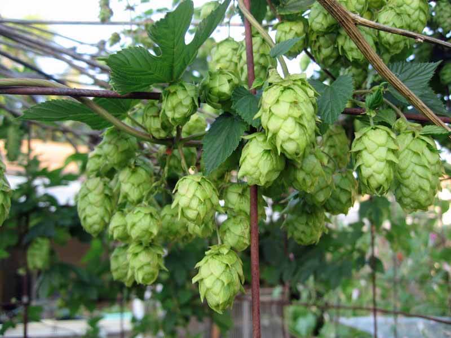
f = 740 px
Query: Does the hop cone at (288, 114) measure less than 5 centimetres from side to side? (yes/no)
Result: yes
Query: check: width of the green hop cone at (417, 169) < 7 centimetres? (yes/no)
Result: yes
Query: Straight-line distance, the green leaf at (222, 140) to the green hop cone at (417, 169)?
Result: 12.8 centimetres
Query: How long is the green leaf at (222, 140) from one end to the other?
Result: 4.4 centimetres
